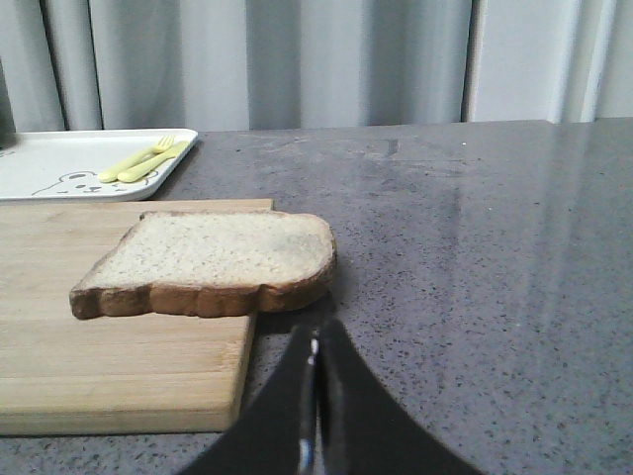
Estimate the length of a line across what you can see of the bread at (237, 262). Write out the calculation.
Actual span ≈ 13.9 cm
Endpoints: (93, 265), (335, 261)
Apparent span = √((335 − 93)² + (265 − 261)²) = 242 px
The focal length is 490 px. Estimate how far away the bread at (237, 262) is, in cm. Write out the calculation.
Distance = focal length × actual span ÷ apparent span = 490 × 13.9 ÷ 242 = 28.1 cm
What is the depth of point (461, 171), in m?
0.531
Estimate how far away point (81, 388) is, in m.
0.213
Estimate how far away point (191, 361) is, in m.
0.227
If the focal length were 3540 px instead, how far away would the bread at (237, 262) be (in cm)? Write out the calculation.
Distance = focal length × actual span ÷ apparent span = 3540 × 13.9 ÷ 242 = 203.3 cm
